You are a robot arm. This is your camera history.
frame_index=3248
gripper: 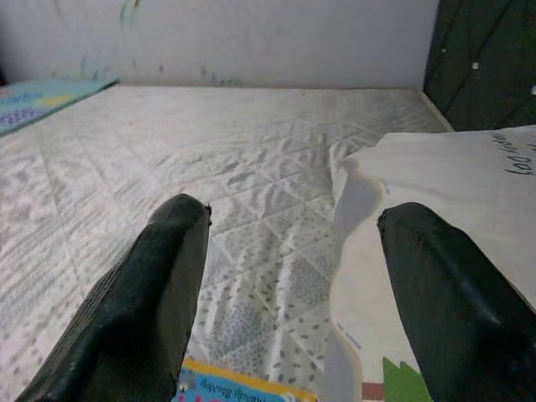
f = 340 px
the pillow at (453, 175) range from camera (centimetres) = 35.7
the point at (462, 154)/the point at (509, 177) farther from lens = point at (462, 154)
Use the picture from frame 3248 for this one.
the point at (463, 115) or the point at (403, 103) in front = point at (463, 115)
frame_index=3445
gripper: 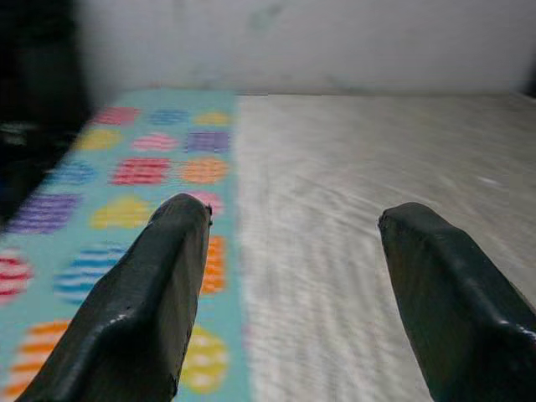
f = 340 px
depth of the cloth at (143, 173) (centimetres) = 85.6
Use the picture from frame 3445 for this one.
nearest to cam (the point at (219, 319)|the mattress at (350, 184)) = point at (219, 319)
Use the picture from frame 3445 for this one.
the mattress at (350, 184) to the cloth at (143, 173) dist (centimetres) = 51.6
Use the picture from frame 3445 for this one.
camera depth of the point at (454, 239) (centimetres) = 7.4
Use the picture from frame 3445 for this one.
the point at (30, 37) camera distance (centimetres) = 90.2
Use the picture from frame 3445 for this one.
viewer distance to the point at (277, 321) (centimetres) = 52.9
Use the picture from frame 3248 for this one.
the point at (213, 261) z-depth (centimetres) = 49.9
